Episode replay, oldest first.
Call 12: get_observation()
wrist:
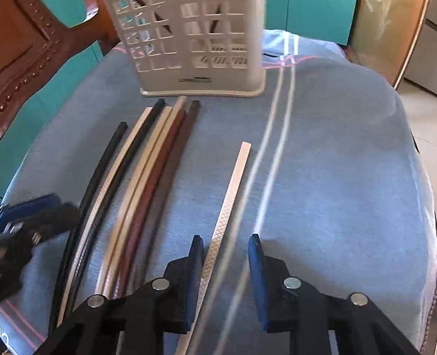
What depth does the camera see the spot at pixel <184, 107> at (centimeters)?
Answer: 19.9 cm.
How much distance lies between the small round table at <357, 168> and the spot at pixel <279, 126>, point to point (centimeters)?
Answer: 6.9 cm.
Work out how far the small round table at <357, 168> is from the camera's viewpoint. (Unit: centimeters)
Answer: 13.8 cm.
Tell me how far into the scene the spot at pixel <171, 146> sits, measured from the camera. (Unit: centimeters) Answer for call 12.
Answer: 17.1 cm.
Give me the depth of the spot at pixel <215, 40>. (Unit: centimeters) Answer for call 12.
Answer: 15.7 cm.
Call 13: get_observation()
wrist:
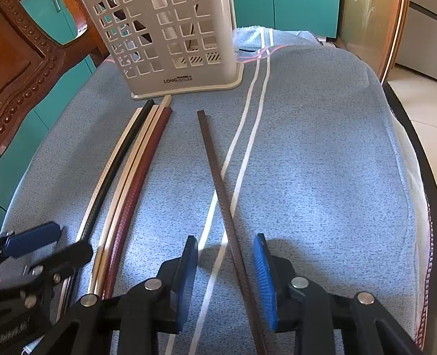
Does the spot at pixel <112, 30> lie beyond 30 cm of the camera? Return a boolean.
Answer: False
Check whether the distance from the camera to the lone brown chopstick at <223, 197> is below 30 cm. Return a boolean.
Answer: True
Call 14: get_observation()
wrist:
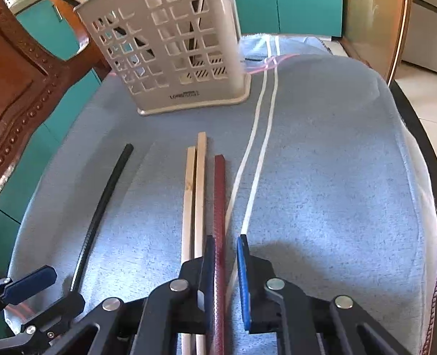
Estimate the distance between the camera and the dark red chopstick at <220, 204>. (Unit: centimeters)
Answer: 15.1 cm.
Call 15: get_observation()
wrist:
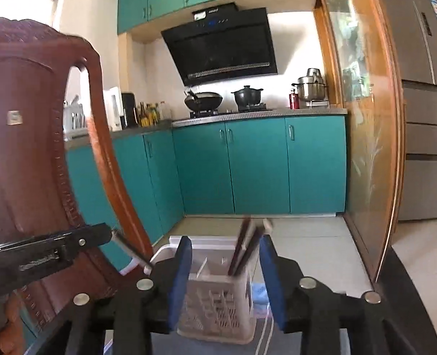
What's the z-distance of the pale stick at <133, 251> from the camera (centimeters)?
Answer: 27.0 cm.
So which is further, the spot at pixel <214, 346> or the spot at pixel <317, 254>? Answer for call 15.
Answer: The spot at pixel <317, 254>.
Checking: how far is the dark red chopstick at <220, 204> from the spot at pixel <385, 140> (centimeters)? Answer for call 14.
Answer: 14.2 cm.
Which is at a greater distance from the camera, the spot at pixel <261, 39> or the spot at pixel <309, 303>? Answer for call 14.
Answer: The spot at pixel <261, 39>.
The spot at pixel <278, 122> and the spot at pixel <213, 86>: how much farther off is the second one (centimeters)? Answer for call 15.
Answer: 54.4 cm.
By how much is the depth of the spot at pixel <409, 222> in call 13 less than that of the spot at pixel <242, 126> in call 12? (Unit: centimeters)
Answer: 7.6 cm.
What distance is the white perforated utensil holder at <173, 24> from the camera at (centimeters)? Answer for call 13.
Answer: 16.2 cm.
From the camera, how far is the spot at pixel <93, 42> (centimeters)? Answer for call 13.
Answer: 25.6 cm.
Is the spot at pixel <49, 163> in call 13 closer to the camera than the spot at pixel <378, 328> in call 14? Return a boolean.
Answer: False
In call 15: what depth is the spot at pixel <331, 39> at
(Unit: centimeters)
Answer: 137.9 cm.
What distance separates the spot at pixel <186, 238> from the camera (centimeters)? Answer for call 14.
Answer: 14.2 cm.
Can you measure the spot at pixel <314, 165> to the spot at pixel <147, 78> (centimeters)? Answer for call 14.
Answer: 17.7 cm.
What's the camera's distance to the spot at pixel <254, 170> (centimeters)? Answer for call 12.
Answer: 15.2 cm.
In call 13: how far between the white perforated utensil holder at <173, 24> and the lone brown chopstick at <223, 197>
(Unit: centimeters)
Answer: 15.8 cm.
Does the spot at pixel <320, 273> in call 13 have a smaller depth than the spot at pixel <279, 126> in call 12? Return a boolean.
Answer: True
